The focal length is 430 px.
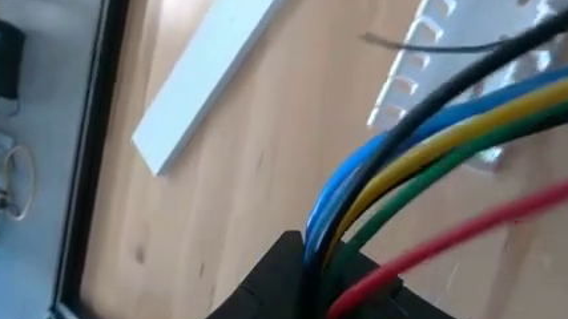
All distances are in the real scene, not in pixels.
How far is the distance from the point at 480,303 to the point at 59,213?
2.538m

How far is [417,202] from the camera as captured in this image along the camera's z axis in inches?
9.25

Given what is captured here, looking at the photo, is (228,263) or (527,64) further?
(228,263)

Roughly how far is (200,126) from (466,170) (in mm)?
202

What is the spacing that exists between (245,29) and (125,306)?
0.266 m

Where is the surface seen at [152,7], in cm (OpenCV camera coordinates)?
(-12.1, -13.9, 39.2)

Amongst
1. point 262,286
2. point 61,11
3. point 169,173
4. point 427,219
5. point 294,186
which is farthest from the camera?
point 61,11

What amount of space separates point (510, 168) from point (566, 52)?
0.056 metres

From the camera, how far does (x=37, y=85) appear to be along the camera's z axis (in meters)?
2.624

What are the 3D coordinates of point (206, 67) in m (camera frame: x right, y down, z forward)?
(-0.060, -0.071, 0.331)

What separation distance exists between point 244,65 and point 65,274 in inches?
11.46

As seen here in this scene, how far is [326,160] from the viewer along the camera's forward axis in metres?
0.270

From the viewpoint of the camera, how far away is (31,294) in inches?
97.18

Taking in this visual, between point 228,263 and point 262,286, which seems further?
point 228,263

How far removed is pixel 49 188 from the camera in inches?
95.73

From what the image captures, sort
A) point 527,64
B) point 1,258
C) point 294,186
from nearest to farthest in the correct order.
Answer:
point 527,64 → point 294,186 → point 1,258

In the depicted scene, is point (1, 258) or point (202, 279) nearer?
point (202, 279)

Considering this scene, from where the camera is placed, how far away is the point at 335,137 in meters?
0.268

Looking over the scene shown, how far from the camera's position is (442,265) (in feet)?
0.738

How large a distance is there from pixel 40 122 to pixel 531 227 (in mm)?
2866

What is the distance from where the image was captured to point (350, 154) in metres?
0.261

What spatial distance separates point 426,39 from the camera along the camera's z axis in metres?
0.239

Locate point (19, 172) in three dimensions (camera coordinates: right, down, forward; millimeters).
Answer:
(-1717, 82, 2693)
